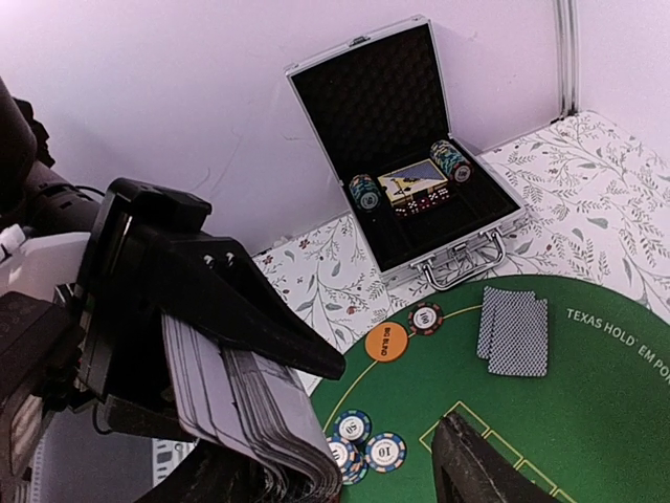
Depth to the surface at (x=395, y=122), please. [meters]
approx. 0.504 m
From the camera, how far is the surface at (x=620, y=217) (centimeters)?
approx. 36.9 cm
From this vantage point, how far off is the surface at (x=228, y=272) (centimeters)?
approx. 14.2 cm
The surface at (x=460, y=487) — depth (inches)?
approx. 2.4 in
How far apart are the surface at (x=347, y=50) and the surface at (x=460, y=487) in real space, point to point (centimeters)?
approx. 45.5 cm
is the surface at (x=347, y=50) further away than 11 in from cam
yes
